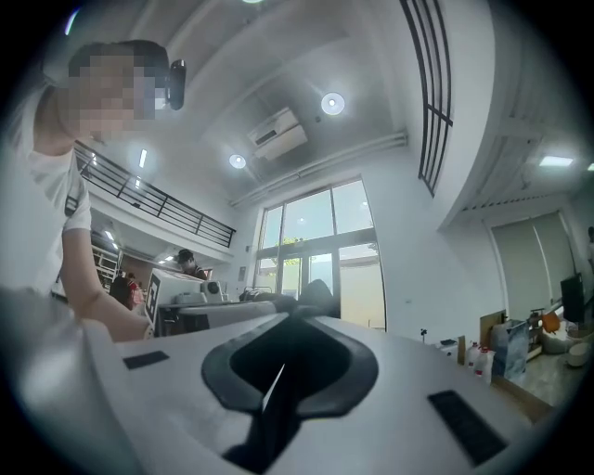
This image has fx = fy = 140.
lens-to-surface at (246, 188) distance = 4.88 metres
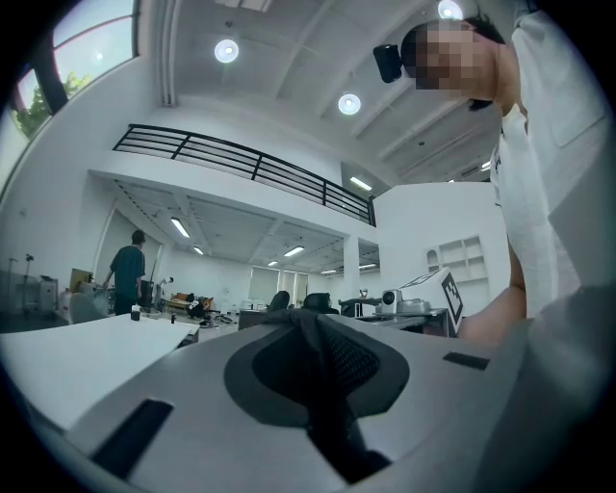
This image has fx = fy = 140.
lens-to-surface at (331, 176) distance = 3.49 metres
